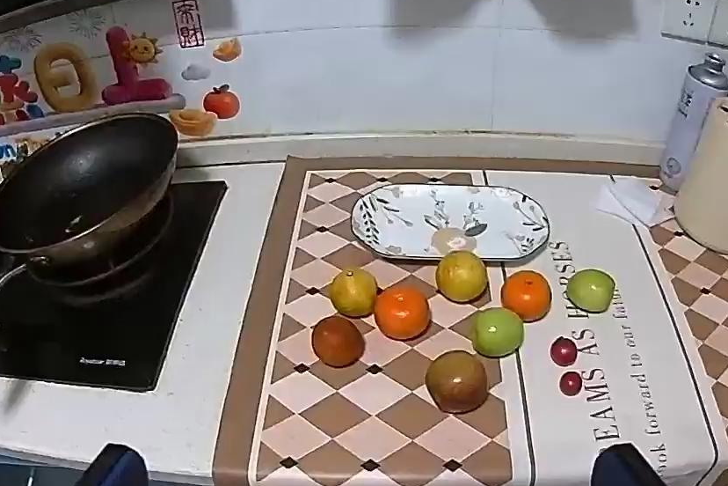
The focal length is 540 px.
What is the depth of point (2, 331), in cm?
66.0
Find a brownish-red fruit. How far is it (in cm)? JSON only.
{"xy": [455, 381], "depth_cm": 53.4}
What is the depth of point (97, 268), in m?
0.65
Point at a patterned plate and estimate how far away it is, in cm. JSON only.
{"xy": [505, 221], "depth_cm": 75.9}
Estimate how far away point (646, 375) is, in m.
0.58
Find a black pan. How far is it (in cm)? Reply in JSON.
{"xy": [83, 186], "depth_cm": 75.9}
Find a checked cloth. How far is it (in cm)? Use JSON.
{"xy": [382, 476], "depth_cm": 51.7}
